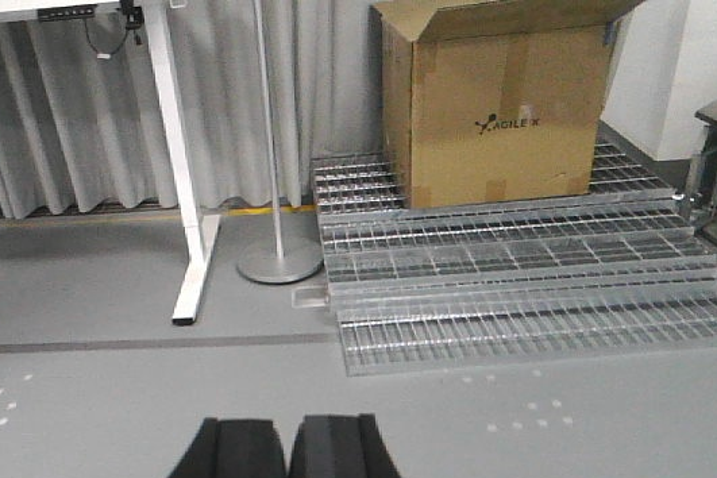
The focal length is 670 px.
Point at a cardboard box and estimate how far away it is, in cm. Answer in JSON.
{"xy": [496, 81], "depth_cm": 162.3}
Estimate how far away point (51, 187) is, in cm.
235.0
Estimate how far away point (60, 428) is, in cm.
146.7
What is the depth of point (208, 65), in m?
2.182
